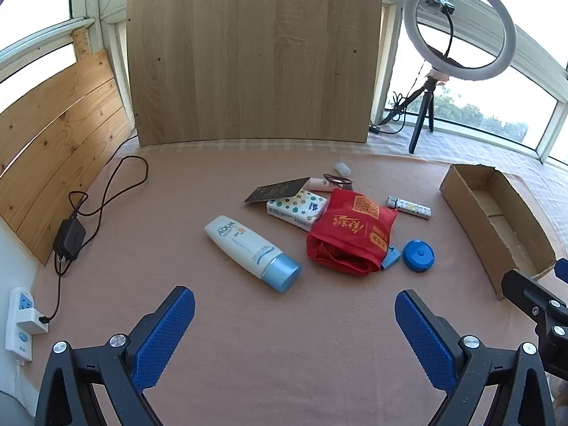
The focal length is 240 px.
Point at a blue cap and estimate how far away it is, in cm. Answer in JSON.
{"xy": [282, 273], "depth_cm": 27.4}
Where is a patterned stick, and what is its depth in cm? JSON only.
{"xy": [409, 207], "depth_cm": 38.0}
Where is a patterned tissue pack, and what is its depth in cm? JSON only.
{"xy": [297, 209], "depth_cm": 34.2}
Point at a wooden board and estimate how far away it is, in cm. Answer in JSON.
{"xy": [255, 55], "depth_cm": 40.4}
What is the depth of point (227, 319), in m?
0.26
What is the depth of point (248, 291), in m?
0.29
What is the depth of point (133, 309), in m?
0.25
